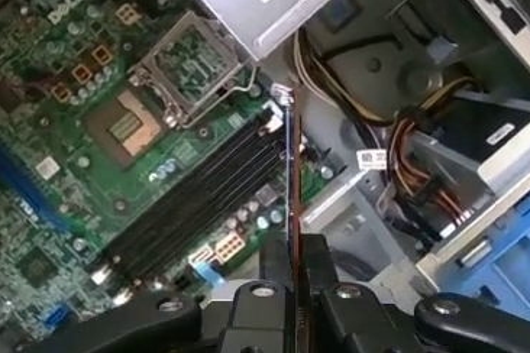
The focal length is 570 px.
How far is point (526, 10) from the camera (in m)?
0.219
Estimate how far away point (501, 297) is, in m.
0.226
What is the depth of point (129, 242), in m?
0.379
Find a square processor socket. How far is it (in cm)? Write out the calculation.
Position in the image: (125, 126)
Opposite edges: (103, 105), (147, 149)
Size in pixels = sqrt((147 - 103)^2 + (149 - 105)^2) = 62 px
Physical size: about 4.1 cm
Distance from the camera = focal length * physical size / size in pixels = 570 * 4.1 / 62 = 37.7 cm
